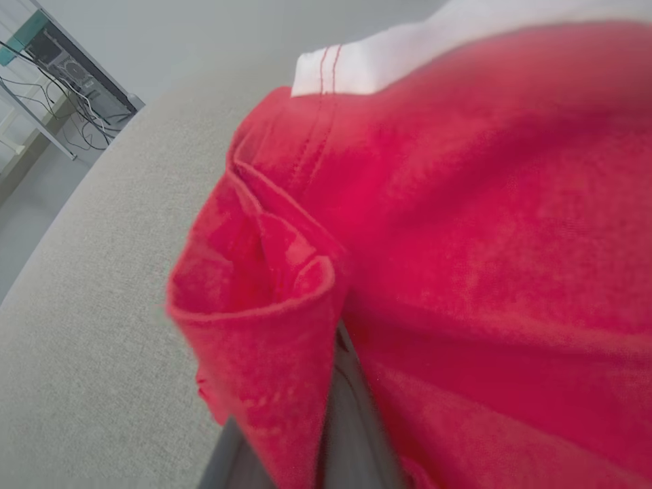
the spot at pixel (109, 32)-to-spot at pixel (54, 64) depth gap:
42 centimeters
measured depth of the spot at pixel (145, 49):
78 centimeters
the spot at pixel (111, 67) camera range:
86 centimeters
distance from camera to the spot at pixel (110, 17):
73 centimeters
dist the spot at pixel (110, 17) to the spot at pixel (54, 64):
72 centimeters
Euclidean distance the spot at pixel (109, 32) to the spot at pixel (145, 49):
10 centimeters
